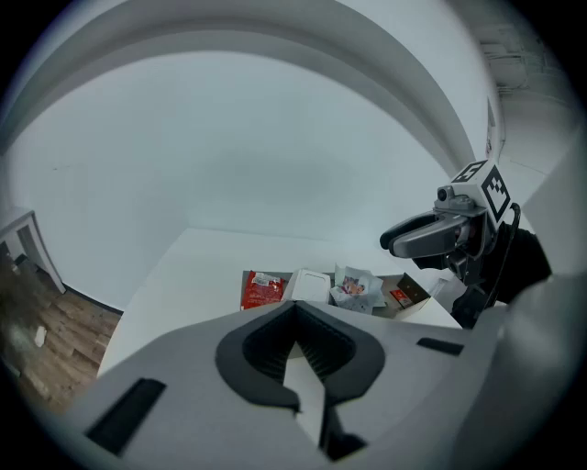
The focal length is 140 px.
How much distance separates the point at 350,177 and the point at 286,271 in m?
0.393

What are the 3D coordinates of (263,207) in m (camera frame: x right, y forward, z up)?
(-0.097, 0.441, 0.090)

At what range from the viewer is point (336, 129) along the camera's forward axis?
14.83 inches

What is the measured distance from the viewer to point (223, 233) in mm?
422

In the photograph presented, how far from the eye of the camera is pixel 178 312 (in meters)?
0.173

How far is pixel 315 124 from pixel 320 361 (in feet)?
1.679

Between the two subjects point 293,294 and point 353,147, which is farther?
point 353,147

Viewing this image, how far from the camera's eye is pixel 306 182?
1.432ft

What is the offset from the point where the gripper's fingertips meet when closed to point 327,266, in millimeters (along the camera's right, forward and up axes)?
(94, 290, -42)

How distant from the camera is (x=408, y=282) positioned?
32.7 centimetres

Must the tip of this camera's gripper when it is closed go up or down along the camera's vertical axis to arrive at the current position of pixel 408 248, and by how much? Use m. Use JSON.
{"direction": "up", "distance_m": 0.038}

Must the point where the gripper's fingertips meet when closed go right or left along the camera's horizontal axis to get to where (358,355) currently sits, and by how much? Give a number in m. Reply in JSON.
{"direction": "right", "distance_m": 0.017}

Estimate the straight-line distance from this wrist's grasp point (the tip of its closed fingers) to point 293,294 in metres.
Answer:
0.072

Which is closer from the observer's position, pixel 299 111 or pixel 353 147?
pixel 299 111

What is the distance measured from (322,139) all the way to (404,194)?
49.4cm

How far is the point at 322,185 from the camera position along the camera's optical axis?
45.3cm

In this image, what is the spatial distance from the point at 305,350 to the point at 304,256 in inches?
13.13

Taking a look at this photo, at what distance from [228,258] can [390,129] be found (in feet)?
2.380

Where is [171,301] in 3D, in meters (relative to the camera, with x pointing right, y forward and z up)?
(-0.215, 0.183, -0.118)

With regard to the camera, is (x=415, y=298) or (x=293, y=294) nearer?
(x=293, y=294)

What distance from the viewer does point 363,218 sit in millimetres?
558

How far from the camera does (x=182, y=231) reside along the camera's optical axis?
1.333ft

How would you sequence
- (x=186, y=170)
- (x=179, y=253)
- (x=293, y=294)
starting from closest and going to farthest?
(x=293, y=294), (x=179, y=253), (x=186, y=170)

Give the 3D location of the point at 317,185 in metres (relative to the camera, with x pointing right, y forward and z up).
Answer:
(0.082, 0.450, 0.165)

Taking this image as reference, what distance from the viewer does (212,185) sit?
0.373 metres

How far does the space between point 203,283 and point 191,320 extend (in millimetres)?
85

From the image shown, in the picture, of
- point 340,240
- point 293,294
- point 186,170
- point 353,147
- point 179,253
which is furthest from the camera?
point 340,240
